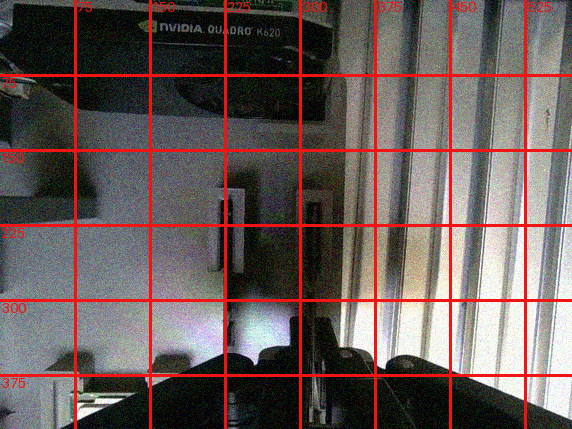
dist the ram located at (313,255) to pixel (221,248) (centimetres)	3.8
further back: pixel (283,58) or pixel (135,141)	pixel (135,141)
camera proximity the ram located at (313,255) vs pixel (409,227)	ram located at (313,255)
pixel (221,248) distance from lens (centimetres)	14.4
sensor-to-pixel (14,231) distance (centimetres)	16.3
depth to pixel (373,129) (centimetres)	16.9
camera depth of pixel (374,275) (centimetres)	17.4
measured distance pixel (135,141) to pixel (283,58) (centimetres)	9.5
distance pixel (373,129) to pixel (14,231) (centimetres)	17.6
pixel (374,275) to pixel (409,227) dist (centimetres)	2.9
